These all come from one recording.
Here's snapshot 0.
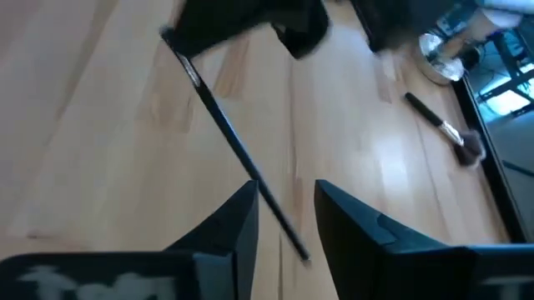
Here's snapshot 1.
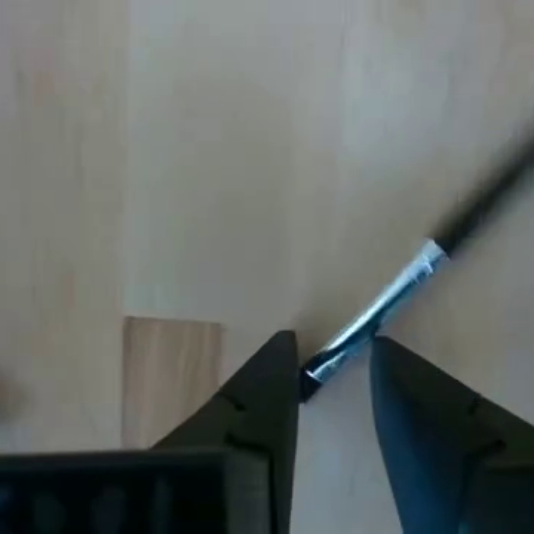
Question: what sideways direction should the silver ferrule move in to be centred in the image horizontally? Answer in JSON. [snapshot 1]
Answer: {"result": "left"}

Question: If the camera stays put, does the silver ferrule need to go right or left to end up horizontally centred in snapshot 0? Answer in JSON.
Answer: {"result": "left"}

